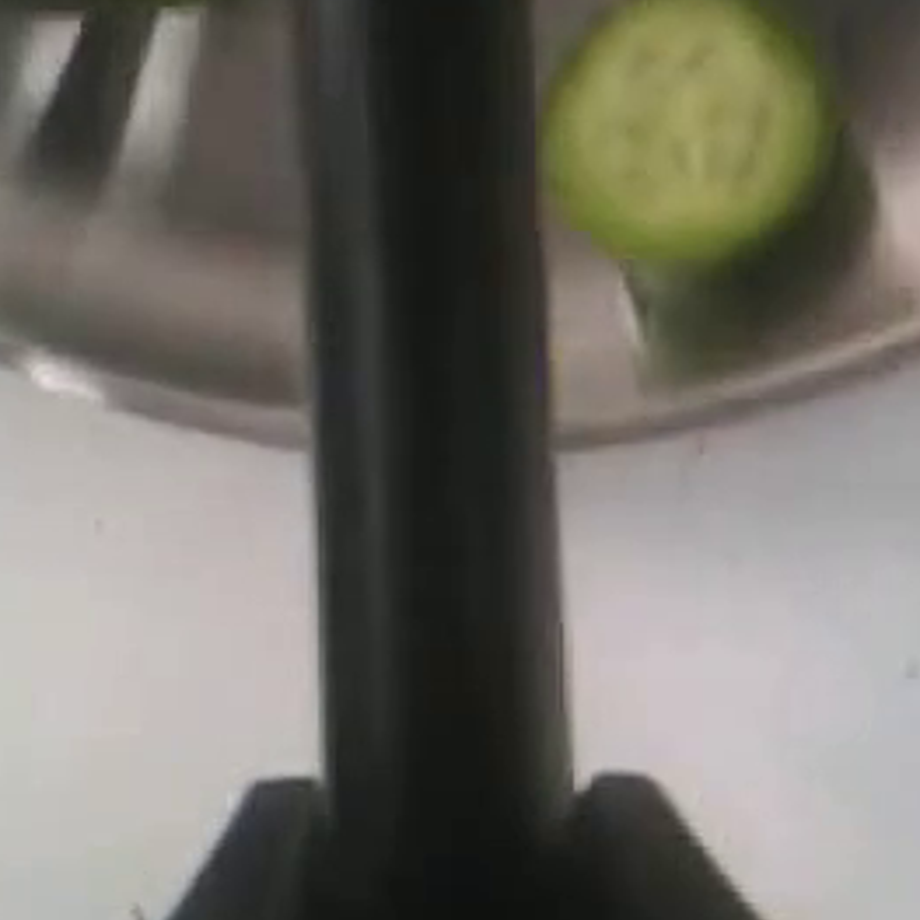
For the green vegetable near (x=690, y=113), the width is 0.026 m.
